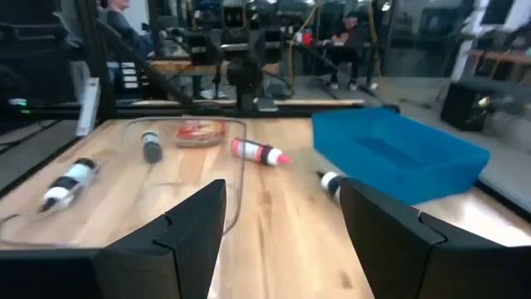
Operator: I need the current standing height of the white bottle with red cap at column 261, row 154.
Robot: 3.1 cm
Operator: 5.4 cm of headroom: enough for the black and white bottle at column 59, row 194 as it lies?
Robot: yep
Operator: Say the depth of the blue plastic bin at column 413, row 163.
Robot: 51.4 cm
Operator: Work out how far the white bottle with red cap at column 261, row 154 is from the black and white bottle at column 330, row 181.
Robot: 13.8 cm
